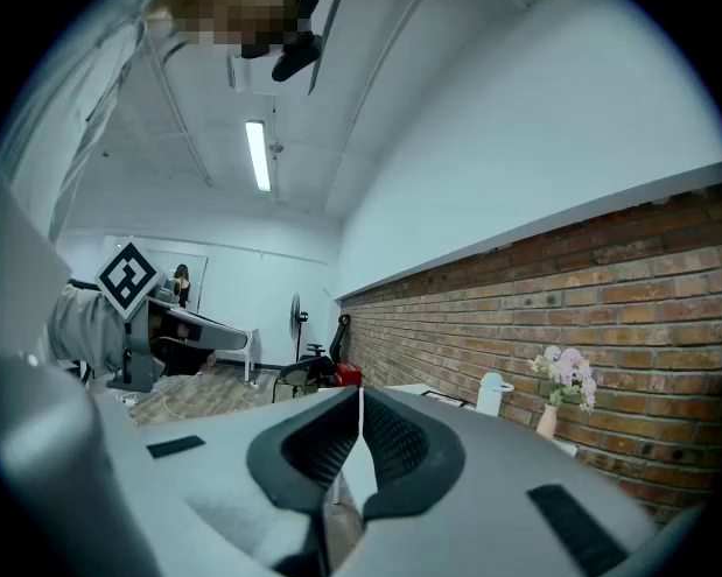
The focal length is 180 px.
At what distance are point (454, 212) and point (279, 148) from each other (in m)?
2.100

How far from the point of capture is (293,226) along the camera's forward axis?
3224mm

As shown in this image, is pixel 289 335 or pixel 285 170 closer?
pixel 285 170

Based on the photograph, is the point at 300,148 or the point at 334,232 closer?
the point at 300,148

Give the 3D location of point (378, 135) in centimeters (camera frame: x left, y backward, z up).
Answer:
(-18.2, -161.4, 170.5)

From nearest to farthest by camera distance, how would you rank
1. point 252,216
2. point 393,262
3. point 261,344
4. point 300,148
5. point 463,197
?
point 463,197 < point 393,262 < point 300,148 < point 261,344 < point 252,216

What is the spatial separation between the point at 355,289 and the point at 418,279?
0.998m

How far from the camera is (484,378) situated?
51.2cm

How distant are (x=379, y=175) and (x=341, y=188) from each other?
0.962 m

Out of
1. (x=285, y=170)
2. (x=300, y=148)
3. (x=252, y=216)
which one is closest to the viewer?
(x=300, y=148)

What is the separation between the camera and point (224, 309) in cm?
265.7

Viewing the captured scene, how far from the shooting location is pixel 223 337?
0.545 ft

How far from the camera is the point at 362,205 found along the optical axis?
239.3cm

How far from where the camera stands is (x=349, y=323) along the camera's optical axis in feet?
8.268

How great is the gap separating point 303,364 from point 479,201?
183.2 cm

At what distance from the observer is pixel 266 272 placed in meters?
2.981

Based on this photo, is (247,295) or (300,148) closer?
(300,148)

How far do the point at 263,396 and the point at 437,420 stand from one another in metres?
2.366

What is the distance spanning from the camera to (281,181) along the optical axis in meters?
2.539

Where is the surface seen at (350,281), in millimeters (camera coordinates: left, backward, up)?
(137, -2285, 91)

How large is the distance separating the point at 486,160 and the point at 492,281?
20.59 inches

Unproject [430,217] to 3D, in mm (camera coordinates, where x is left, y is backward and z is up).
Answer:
(-383, -896, 394)

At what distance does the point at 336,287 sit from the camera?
311.5 centimetres
